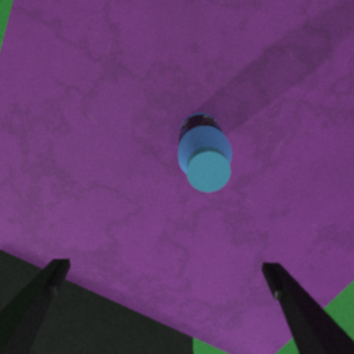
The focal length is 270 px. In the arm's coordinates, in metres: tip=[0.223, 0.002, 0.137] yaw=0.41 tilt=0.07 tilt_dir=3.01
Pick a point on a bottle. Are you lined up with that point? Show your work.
Bottle: at (206, 159)
Spot straight below the gripper: (178, 132)
Offset right in the picture ~ 0.022 m
Offset up in the picture ~ 0.010 m, ignoring height (the point only appears below the landing spot because of the viewpoint)
Picture right, in the arm's axes = (cos(yaw), sin(yaw)) = (cos(0.41), sin(0.41)) = (0.917, 0.399)
Picture up, in the arm's axes = (-sin(yaw), cos(yaw)) = (-0.399, 0.917)
Move = offset right * picture right + offset up * picture up = 0.022 * (0.917, 0.399) + 0.010 * (-0.399, 0.917) = (0.016, 0.018) m
Target = tip + move = (0.223, 0.002) + (0.016, 0.018) = (0.239, 0.020) m
Distance to move = sqrt(0.016**2 + 0.018**2) = 0.024 m
Lined up (within 0.02 m)? 0.024 >= 0.02, so no
